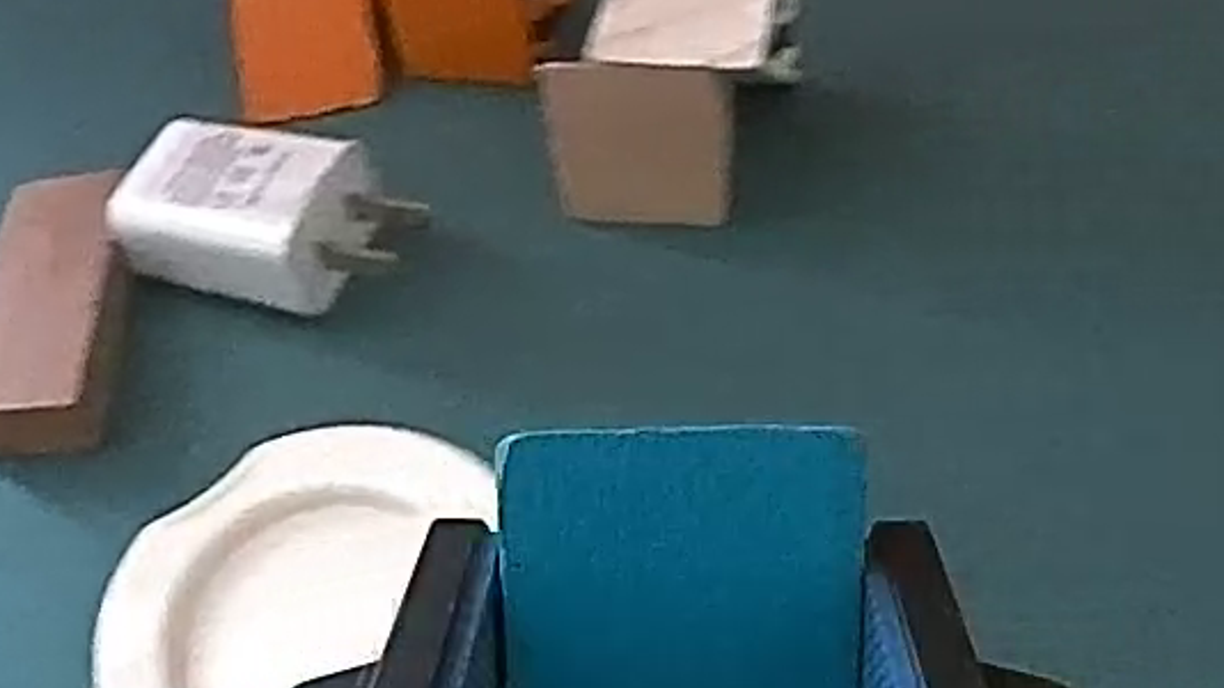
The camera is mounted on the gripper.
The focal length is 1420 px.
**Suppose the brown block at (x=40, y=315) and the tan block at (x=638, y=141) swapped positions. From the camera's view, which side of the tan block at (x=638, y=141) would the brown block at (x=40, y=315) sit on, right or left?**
right

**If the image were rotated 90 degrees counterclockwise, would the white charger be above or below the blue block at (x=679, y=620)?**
below

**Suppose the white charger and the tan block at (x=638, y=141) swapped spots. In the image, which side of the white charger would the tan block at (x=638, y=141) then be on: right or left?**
left

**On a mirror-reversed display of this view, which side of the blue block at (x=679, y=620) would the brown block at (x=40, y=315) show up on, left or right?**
right

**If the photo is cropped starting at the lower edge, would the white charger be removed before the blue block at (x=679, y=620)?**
no

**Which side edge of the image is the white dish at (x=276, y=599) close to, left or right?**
left

